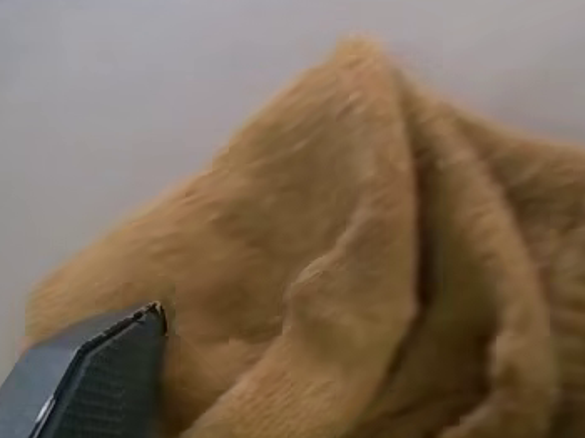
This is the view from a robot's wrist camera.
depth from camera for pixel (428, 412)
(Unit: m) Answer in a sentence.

The depth of pixel (428, 412) is 0.087 metres.

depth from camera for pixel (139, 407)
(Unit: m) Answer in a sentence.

The depth of pixel (139, 407) is 0.087 metres.

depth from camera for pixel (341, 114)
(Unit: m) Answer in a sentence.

The depth of pixel (341, 114) is 0.103 metres.

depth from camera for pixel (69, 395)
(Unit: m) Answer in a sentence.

The depth of pixel (69, 395) is 0.069 metres.

